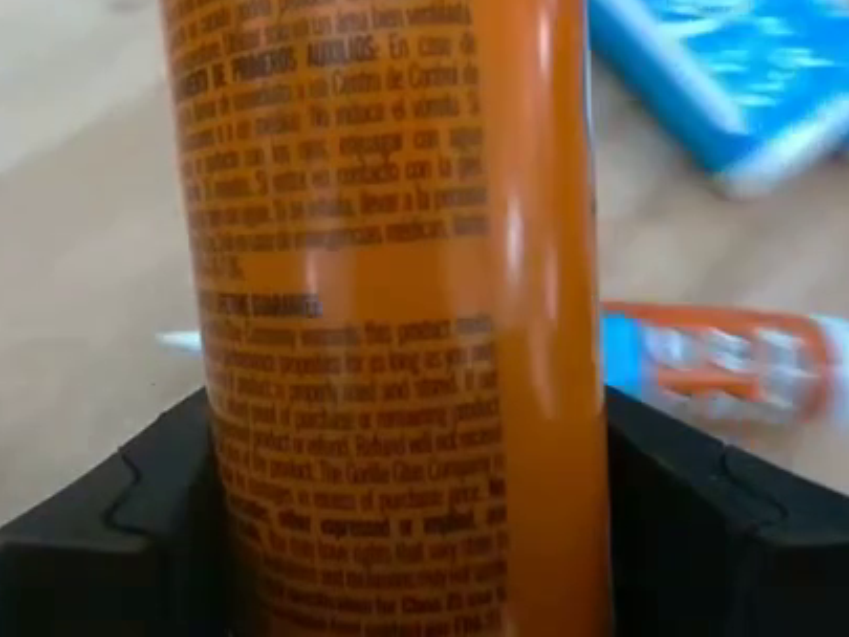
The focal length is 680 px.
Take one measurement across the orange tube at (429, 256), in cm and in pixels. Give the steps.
True size ≈ 4.2 cm
Endpoints: (193, 269), (593, 248)
Size in pixels = √((593 - 193)² + (269 - 248)²) = 401 px
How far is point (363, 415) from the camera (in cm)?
6.3
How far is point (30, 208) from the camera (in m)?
0.279
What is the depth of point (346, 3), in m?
0.060
